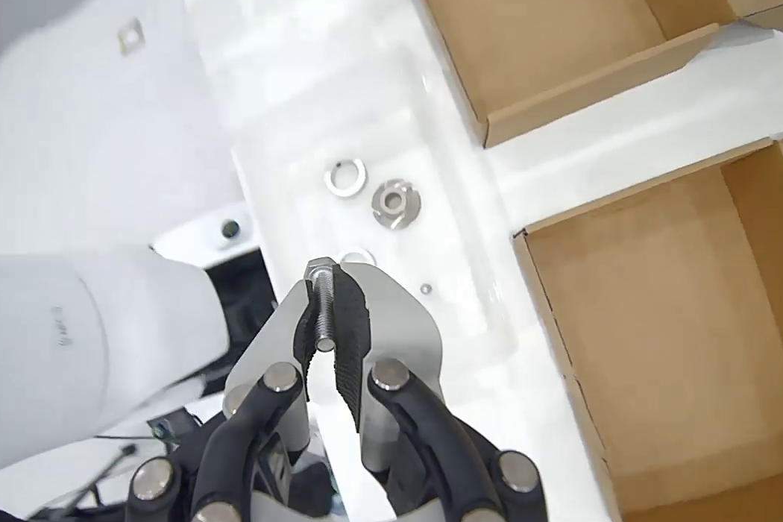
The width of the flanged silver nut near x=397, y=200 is 5 cm.
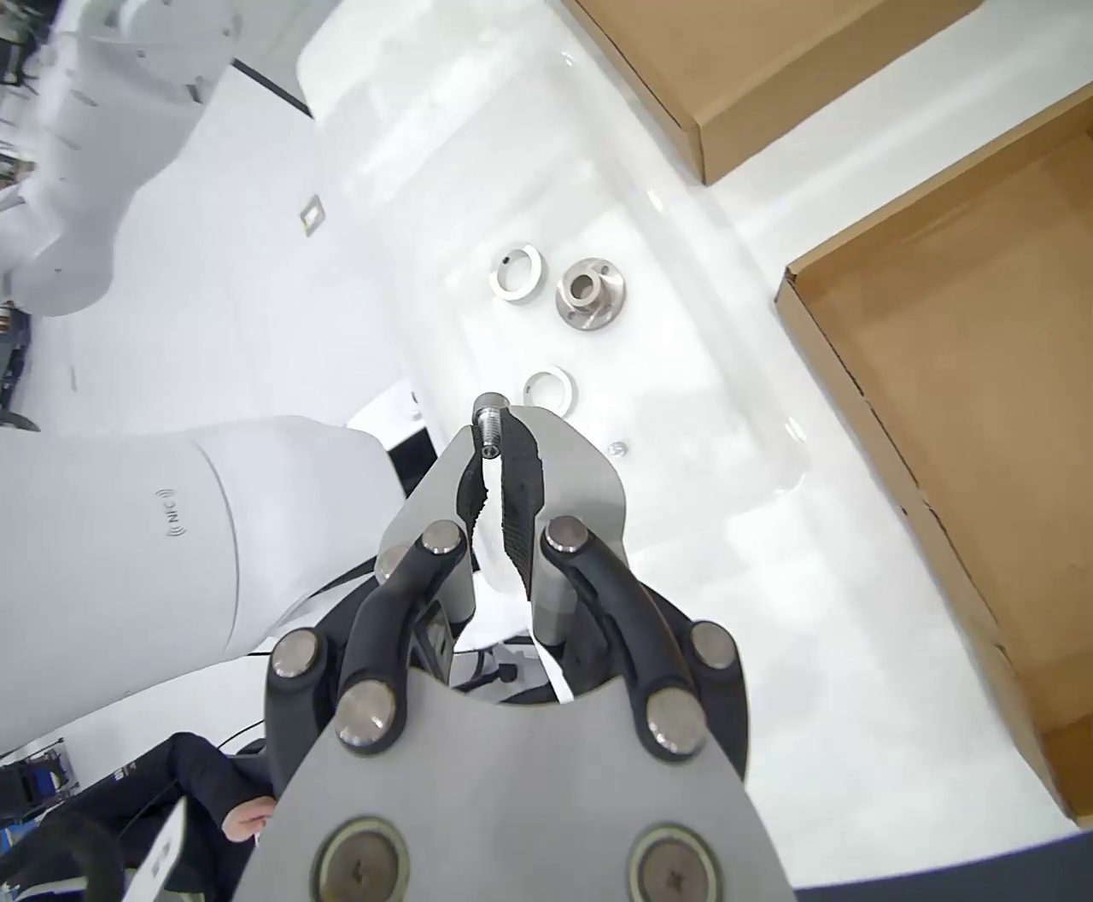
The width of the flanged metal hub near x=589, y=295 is 6 cm.
